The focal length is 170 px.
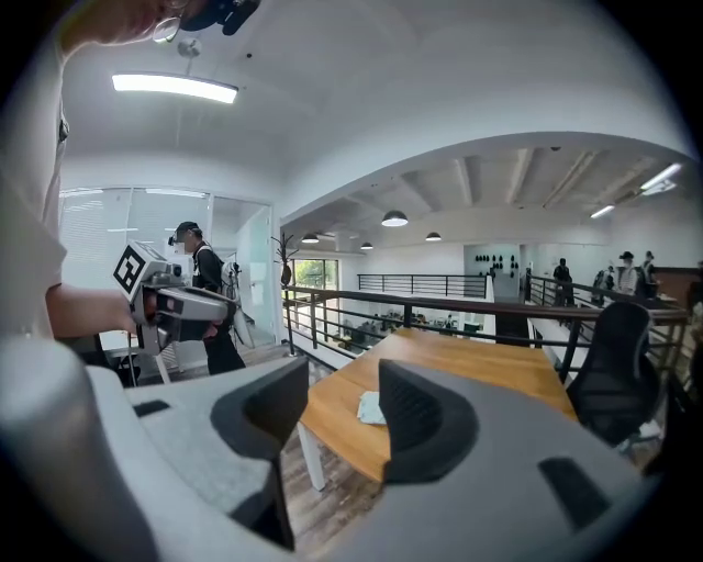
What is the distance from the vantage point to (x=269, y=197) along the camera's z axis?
245.7 centimetres

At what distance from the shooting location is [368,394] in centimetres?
52.6

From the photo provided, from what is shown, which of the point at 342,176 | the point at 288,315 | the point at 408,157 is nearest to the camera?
the point at 408,157

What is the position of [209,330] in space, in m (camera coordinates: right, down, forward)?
(-0.214, 0.082, 0.214)

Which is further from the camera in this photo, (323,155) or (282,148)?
(282,148)

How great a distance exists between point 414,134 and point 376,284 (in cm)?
668.5

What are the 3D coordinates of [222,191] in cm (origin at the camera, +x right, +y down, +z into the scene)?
(-174.7, -127.0, 190.4)

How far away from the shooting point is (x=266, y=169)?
2.340m

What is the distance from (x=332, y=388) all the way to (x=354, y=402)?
12.1 centimetres

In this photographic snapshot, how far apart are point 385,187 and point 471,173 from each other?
2361 millimetres

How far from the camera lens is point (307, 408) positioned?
1.621 feet

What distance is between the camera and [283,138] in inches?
93.04

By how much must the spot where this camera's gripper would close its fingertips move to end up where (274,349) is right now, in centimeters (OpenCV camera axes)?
(-114.7, 111.8, 240.2)

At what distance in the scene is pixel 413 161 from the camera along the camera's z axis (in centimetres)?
122.6

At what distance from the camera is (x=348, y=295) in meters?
1.829

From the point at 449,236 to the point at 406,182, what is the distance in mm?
2760

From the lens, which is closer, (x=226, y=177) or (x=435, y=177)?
(x=226, y=177)

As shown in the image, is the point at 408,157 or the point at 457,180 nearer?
the point at 408,157

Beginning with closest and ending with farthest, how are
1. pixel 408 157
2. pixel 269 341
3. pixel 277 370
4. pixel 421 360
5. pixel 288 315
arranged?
pixel 277 370 → pixel 421 360 → pixel 408 157 → pixel 288 315 → pixel 269 341

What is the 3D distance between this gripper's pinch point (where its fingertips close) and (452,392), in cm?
7.6

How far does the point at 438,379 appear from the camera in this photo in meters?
0.062

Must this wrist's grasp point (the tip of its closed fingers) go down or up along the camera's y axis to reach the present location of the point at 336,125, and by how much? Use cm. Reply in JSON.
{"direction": "up", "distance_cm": 216.1}

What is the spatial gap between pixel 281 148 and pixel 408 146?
2.437m

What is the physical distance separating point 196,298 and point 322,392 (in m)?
0.604

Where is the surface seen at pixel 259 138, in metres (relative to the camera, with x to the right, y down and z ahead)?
(-1.428, -2.403, 2.130)

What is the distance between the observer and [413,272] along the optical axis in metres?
6.472

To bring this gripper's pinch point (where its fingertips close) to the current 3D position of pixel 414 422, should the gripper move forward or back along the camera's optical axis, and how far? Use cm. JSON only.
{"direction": "back", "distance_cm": 4.7}
